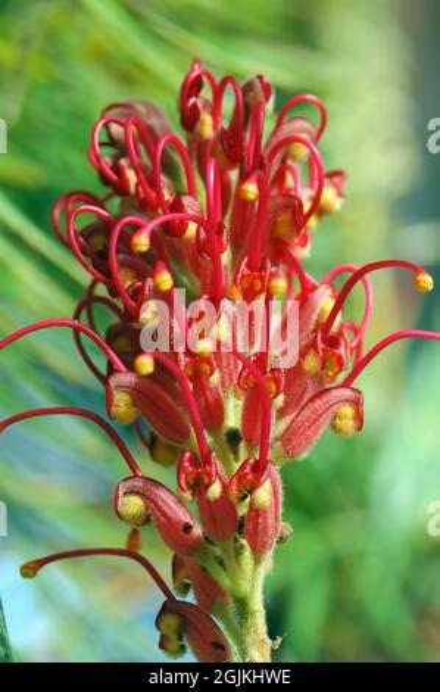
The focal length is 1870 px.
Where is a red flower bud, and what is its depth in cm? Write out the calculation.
Position in the image: (217, 505)
Edges: (212, 452), (221, 539)
Span in the image = √((221 - 212)² + (539 - 452)²) = 87 px
Physical span ≈ 1.2 cm
Depth = focal length × physical span / span in the image = 1870 × 1.2 / 87 = 25.8 cm
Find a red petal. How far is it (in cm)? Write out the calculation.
Position in the image: (265, 516)
Edges: (258, 551), (274, 465)
Span in the image = √((274 - 258)² + (551 - 465)²) = 87 px
Physical span ≈ 1.2 cm
Depth = focal length × physical span / span in the image = 1870 × 1.2 / 87 = 25.8 cm
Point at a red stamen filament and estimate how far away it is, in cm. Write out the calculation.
Position in the image: (108, 552)
Edges: (33, 560), (164, 580)
Span in the image = √((164 - 33)² + (580 - 560)²) = 133 px
Physical span ≈ 2.0 cm
Depth = focal length × physical span / span in the image = 1870 × 2.0 / 133 = 28.1 cm
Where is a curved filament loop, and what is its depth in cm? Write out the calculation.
Position in the image: (358, 279)
Edges: (321, 330), (403, 259)
Span in the image = √((403 - 321)² + (330 - 259)²) = 108 px
Physical span ≈ 1.6 cm
Depth = focal length × physical span / span in the image = 1870 × 1.6 / 108 = 27.7 cm
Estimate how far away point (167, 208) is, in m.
0.267
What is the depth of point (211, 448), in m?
0.268
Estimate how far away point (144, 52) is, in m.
0.317
